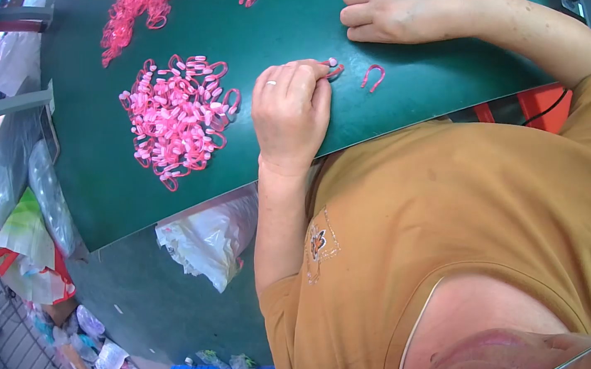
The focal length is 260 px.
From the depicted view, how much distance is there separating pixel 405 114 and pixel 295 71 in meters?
0.151

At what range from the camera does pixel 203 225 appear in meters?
0.853

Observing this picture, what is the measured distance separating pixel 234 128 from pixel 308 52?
13.9cm

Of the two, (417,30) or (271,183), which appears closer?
(417,30)

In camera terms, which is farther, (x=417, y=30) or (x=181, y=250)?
(x=181, y=250)

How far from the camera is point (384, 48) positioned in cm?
27.6

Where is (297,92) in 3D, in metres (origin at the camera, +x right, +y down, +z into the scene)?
(-0.001, -0.088, 0.236)

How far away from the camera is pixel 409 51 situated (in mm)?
270

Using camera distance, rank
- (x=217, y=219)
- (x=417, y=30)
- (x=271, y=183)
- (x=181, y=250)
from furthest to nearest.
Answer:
(x=217, y=219), (x=181, y=250), (x=271, y=183), (x=417, y=30)

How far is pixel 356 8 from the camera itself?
20.7cm

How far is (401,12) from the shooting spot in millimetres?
180

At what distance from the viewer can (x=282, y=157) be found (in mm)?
283

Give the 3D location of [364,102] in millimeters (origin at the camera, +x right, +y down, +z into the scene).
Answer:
(82, -102, 296)

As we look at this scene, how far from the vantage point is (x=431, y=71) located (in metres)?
0.270

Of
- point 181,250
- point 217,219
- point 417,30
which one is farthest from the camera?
point 217,219

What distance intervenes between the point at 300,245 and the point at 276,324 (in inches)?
4.59

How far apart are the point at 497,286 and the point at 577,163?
12.9 centimetres

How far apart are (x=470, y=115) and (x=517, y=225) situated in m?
1.020

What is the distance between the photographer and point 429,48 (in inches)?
10.46

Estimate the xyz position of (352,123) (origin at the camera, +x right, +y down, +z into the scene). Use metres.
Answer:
(0.069, -0.076, 0.307)

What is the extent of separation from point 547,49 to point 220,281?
37.18 inches

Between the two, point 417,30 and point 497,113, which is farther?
point 497,113

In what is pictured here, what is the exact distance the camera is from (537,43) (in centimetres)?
13.3
